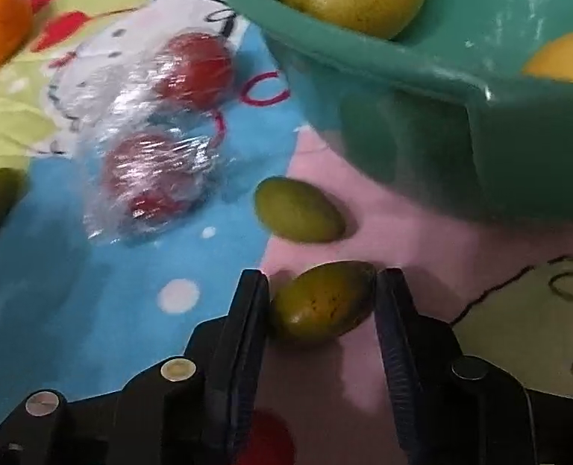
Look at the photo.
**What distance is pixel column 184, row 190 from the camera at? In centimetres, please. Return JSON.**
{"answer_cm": 14.4}

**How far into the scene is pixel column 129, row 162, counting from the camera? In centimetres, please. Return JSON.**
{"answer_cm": 14.5}

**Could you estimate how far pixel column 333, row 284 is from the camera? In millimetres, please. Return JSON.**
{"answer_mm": 118}

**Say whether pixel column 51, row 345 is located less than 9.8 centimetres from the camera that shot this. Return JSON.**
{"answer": false}

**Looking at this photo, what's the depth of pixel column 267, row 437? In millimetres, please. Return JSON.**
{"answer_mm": 114}

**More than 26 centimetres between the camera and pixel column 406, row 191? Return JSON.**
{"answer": false}

